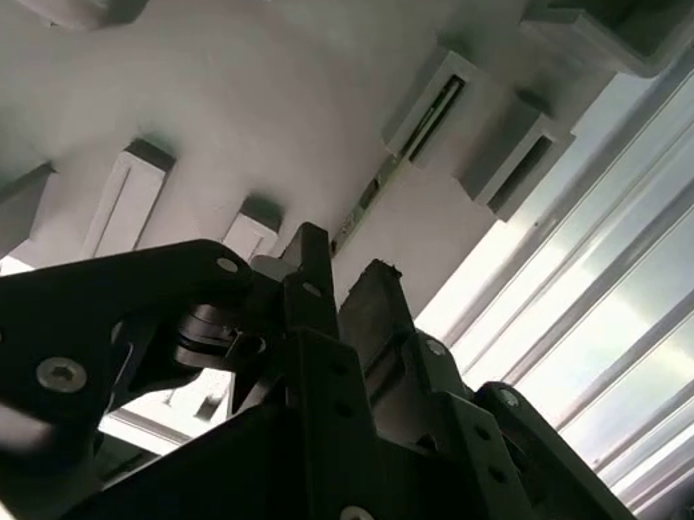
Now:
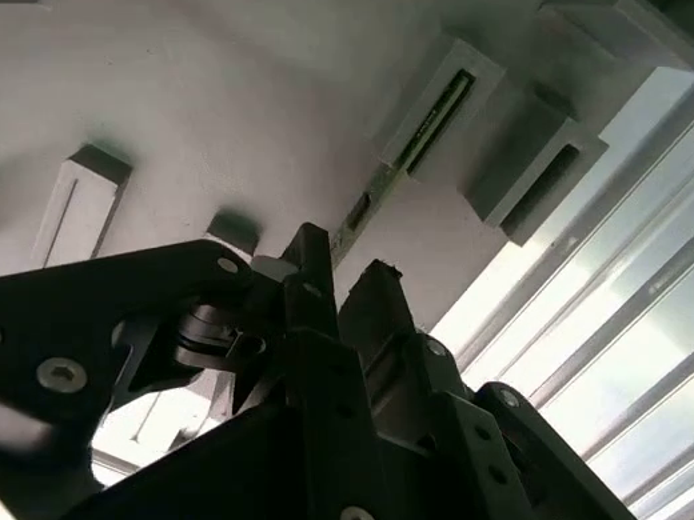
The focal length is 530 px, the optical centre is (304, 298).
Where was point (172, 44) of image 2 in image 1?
[214, 54]
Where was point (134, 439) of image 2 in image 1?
[166, 403]
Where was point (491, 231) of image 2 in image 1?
[480, 210]
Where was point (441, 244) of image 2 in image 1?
[438, 224]
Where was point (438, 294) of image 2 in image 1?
[434, 269]
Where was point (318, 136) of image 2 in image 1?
[334, 131]
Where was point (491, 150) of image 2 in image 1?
[480, 142]
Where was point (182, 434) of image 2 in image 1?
[208, 400]
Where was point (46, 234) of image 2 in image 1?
[101, 215]
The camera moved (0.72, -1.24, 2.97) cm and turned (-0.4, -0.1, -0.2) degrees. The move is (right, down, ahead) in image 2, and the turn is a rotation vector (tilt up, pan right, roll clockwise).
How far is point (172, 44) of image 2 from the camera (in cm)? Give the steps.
Same point in image 1: (214, 54)
Lens distortion: small
Corrected for the turn = (214, 54) rotated by (0.4, 0.1, 0.2) degrees = (216, 49)
Parallax in x = 216 - 172 = 44 px
Pixels from centre = 216 - 304 = -88 px
Depth = (focal length * move right - pixels from centre * move ahead) / parallax = (530 * 0.72 - (-88) * 2.97) / 44 = (381.6 - (-261.36)) / 44 = 642.96 / 44 = 14.6 cm
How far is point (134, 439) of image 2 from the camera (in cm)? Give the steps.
Same point in image 1: (166, 403)
Lens distortion: small
Corrected for the turn = (166, 403) rotated by (0.4, 0.1, 0.2) degrees = (167, 399)
Parallax in y = 399 - 439 = -40 px
Pixels from centre = 399 - 298 = 101 px
Depth = (focal length * move down - pixels from centre * move ahead) / parallax = (530 * (-1.24) - 101 * 2.97) / (-40) = (-657.2 - 299.97) / (-40) = -957.17 / (-40) = 23.9 cm
